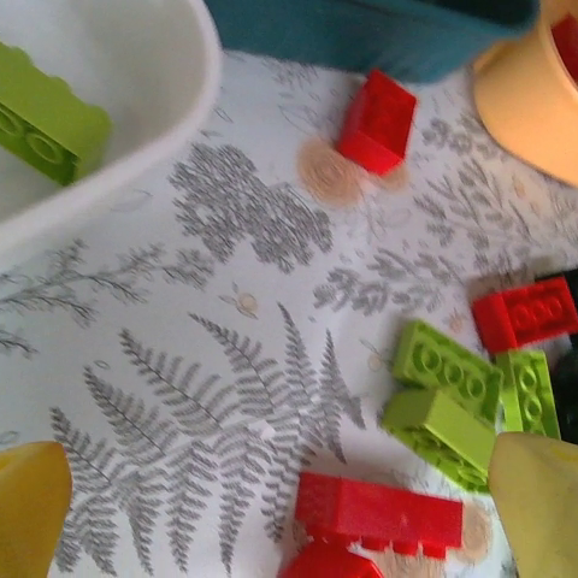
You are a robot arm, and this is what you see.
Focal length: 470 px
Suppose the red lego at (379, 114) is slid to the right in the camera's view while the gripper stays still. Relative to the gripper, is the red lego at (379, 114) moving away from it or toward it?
away from it
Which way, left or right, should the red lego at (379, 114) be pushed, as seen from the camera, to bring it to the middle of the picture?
left
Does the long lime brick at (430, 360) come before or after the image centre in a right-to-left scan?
before
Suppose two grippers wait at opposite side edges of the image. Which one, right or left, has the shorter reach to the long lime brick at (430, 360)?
right
